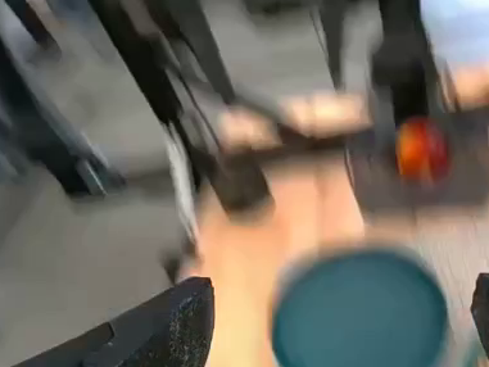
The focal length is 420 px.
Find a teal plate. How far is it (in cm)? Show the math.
Position in the image: (360, 317)
Opposite edges: (272, 325), (447, 325)
Size in the image = 447 - 272 = 175 px
True size ≈ 19.9 cm
Distance = focal length * true size / size in the image = 420 * 19.9 / 175 = 47.8 cm
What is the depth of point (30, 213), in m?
2.27
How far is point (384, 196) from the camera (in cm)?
61.2
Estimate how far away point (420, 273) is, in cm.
49.4
